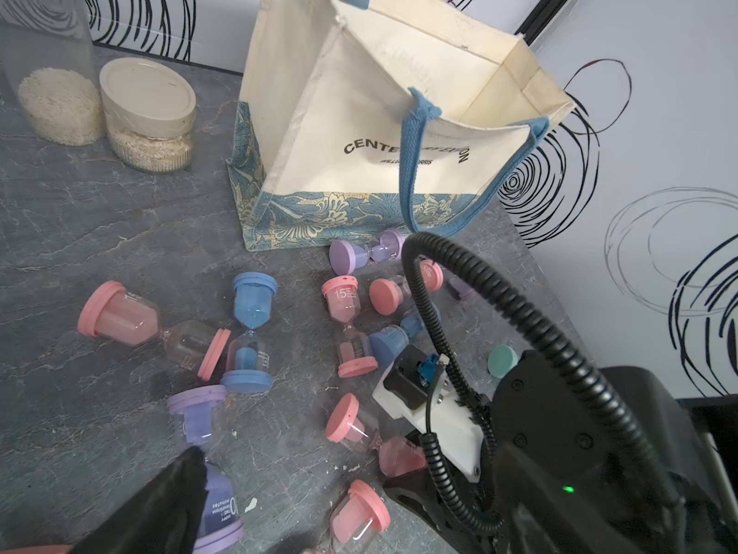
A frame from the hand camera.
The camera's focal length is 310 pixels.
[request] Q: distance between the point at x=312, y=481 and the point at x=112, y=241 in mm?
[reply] ~282 mm.
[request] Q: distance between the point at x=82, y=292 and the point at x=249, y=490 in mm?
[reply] ~213 mm.
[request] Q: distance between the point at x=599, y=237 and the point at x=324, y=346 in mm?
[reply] ~592 mm.
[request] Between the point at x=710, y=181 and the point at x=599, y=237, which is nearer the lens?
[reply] The point at x=710, y=181.
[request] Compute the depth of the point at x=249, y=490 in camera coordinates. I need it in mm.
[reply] ~251 mm.
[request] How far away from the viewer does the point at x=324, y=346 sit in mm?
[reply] ~344 mm.
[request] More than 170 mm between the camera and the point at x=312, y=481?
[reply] Yes.
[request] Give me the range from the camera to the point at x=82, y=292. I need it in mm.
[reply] ~248 mm.
